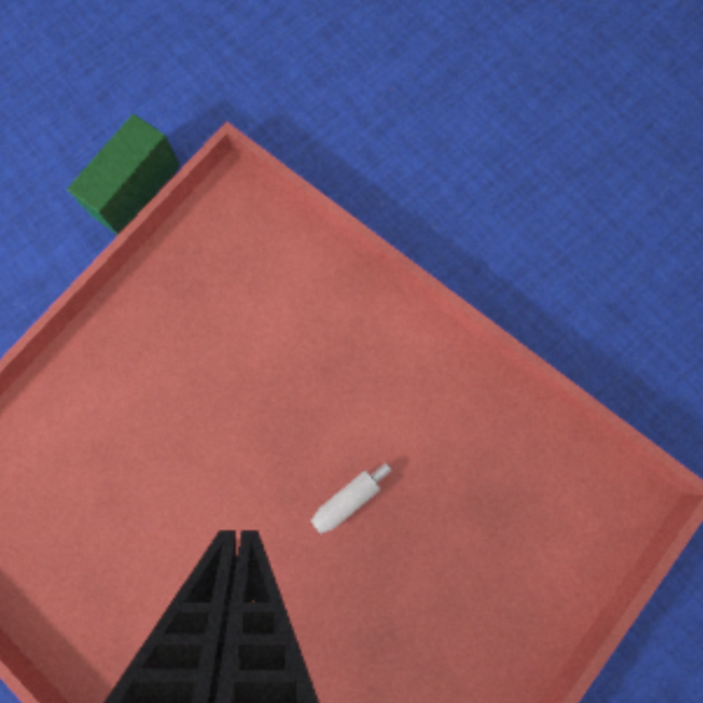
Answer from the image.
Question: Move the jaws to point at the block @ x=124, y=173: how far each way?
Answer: The offset is 0.08 meters to the left and 0.06 meters up.

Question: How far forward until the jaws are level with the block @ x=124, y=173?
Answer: Roughly 0.24 meters ahead of the tips.

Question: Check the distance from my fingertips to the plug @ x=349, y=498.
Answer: The plug @ x=349, y=498 is 0.20 meters away.

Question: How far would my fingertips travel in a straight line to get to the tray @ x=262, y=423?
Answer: I estimate 0.22 meters.

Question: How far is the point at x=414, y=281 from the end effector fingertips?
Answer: approx 0.24 meters

